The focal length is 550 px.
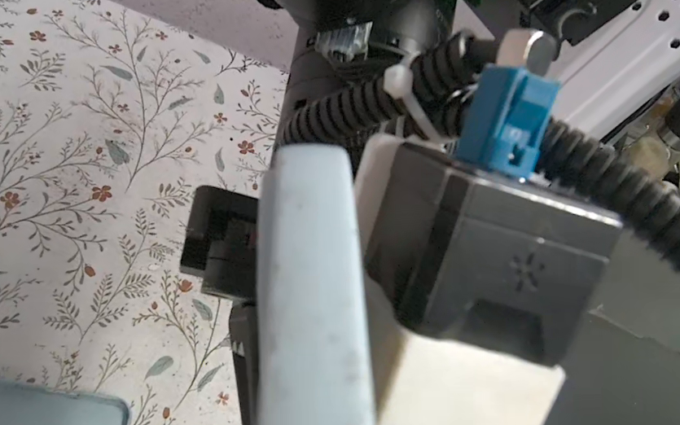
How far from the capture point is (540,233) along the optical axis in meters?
0.085

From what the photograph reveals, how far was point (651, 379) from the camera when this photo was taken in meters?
0.614

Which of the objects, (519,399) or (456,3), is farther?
(456,3)

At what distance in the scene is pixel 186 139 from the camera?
56.7 cm

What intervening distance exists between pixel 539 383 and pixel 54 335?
406 millimetres

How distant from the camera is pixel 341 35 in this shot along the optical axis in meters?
0.176

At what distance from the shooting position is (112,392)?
1.290ft

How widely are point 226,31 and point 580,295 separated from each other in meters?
0.723

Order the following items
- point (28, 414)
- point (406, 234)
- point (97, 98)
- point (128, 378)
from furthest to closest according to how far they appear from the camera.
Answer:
point (97, 98)
point (128, 378)
point (28, 414)
point (406, 234)

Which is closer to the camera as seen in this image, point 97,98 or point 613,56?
point 613,56

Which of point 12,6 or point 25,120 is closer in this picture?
point 25,120

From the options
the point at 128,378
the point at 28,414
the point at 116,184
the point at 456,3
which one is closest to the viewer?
the point at 456,3

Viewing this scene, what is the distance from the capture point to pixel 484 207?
0.082 metres

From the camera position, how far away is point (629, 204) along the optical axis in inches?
3.79

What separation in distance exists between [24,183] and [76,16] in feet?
0.775

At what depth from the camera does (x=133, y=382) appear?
40.3cm

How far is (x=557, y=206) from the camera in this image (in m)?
0.085

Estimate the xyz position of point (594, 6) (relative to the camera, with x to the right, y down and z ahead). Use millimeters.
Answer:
(85, -65, 198)

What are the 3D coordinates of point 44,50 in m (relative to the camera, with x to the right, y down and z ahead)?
(-0.315, -0.159, 0.568)

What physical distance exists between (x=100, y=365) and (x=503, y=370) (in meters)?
0.386

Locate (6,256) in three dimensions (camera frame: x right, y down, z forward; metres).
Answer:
(-0.271, 0.034, 0.423)

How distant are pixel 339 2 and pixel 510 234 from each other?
101mm

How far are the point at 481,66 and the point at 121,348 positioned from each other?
0.387m
